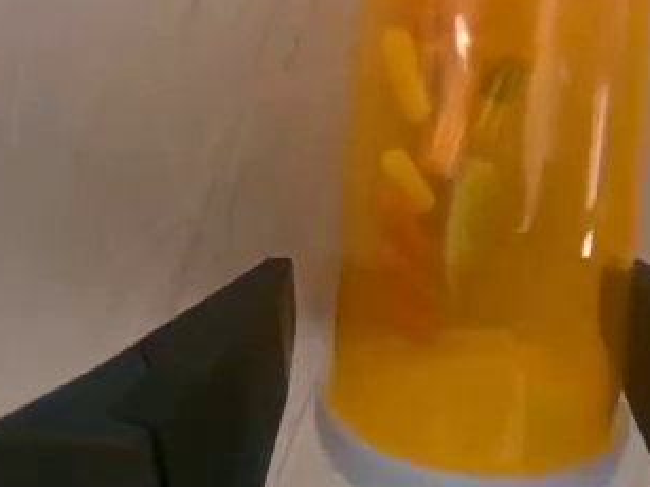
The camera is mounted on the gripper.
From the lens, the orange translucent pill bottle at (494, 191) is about 9 cm away.
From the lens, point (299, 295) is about 12 cm away.
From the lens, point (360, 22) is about 10 cm away.
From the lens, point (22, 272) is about 11 cm away.
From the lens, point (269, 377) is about 10 cm away.
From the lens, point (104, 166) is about 11 cm away.
